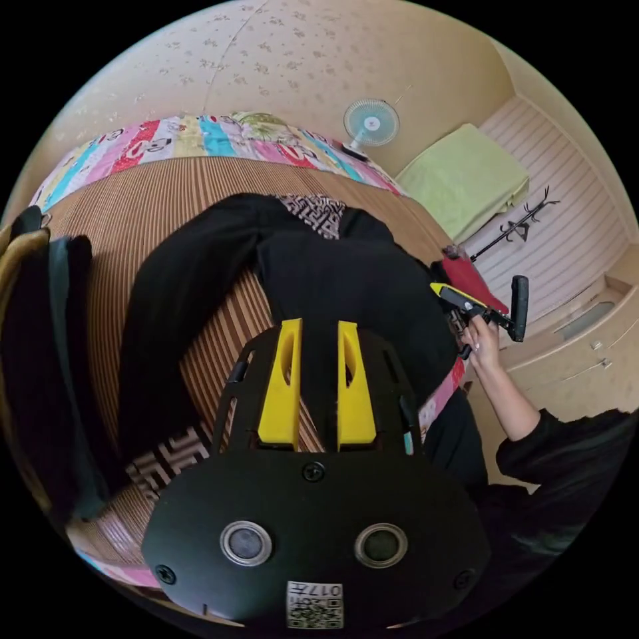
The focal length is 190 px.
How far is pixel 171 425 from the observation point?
138 millimetres

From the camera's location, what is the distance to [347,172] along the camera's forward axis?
698mm

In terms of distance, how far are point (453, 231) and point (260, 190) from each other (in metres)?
1.859

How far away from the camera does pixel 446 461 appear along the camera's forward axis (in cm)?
33.0

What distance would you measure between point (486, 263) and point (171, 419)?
103.71 inches

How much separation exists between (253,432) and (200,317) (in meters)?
0.187

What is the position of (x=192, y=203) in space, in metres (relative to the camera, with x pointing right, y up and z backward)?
(-0.257, 0.241, -0.271)

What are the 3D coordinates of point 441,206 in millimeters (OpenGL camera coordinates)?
(1170, 1159, -1399)

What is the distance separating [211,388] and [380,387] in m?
0.187

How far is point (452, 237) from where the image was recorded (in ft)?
4.772

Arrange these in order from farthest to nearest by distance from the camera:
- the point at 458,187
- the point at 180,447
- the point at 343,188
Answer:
the point at 458,187 → the point at 343,188 → the point at 180,447

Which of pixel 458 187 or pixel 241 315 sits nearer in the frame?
pixel 241 315

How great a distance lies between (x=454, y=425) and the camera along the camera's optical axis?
14.68 inches

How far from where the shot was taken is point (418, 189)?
4.864 ft

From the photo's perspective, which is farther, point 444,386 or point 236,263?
point 444,386

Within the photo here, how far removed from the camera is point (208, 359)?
193mm

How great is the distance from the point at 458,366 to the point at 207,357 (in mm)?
550

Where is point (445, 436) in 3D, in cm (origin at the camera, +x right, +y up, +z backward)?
(31.5, -28.4, -36.9)

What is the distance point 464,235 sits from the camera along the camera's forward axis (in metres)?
1.450

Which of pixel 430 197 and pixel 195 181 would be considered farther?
pixel 430 197

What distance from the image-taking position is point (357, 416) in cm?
6.8

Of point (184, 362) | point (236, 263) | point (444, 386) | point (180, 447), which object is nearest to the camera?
point (180, 447)

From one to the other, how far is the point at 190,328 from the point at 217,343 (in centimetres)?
3.9
